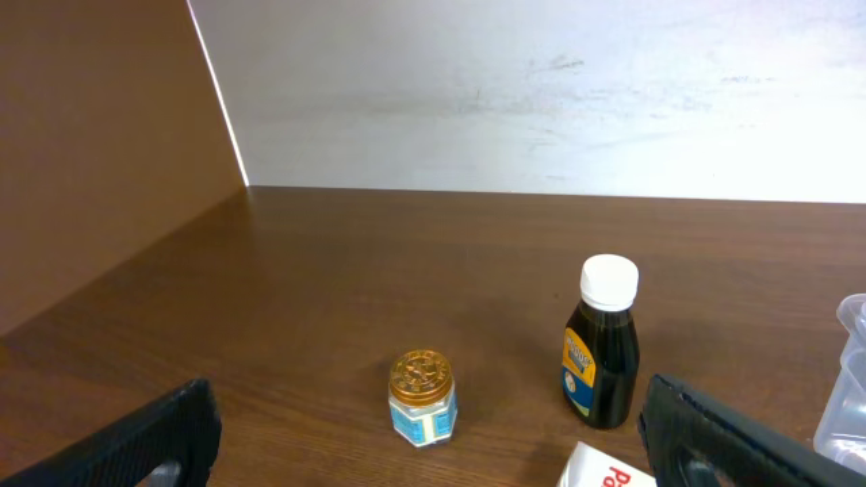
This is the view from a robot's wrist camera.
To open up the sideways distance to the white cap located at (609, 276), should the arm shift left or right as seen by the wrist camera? left
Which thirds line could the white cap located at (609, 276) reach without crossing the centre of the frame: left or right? right
